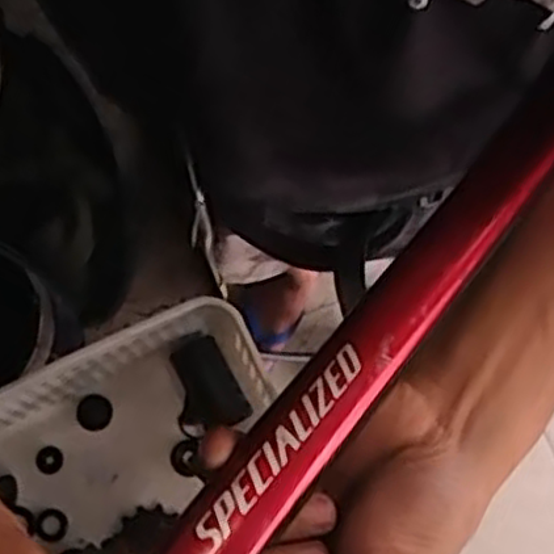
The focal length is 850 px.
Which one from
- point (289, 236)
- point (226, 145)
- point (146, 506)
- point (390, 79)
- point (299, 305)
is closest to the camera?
point (390, 79)

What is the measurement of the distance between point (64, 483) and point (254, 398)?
131mm

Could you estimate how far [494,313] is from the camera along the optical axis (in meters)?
0.355

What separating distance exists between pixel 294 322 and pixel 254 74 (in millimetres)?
1058

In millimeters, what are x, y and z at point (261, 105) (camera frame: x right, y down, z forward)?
(-7, -80, 401)

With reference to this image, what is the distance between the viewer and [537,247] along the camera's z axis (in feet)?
1.212

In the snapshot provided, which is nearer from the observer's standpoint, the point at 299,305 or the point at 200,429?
the point at 200,429

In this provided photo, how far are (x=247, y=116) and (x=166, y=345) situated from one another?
0.560 feet

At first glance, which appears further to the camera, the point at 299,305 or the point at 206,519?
the point at 299,305

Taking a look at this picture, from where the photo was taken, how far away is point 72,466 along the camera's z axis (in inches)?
20.83

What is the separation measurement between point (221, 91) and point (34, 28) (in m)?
0.298

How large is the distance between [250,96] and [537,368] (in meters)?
0.175

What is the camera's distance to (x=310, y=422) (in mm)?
291

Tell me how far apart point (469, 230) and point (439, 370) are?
6.2 cm

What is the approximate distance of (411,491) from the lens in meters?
0.304

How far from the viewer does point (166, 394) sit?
1.799 ft

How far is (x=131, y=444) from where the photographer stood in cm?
53.7

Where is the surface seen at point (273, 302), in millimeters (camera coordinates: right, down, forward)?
(-6, 42, 1387)

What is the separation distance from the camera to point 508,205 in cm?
36.6

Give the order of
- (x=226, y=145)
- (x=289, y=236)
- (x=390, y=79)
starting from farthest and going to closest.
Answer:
(x=289, y=236) → (x=226, y=145) → (x=390, y=79)

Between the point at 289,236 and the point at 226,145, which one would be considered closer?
the point at 226,145

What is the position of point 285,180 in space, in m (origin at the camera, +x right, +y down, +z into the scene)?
(0.005, -0.054, 0.482)

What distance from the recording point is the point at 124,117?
62.1cm
